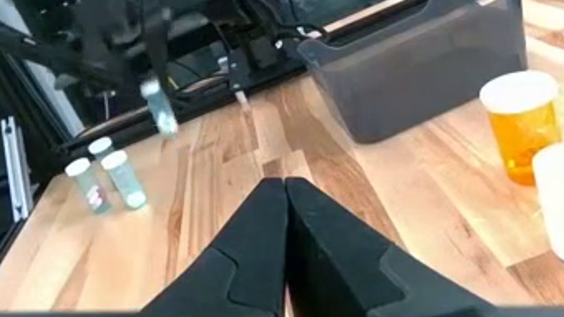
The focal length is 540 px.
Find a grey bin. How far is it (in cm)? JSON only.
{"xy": [395, 78], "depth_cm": 46.8}
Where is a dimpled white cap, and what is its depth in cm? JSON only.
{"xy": [78, 166], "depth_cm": 59.2}
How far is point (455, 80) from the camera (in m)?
0.48
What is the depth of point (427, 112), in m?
0.49
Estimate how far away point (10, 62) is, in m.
0.73
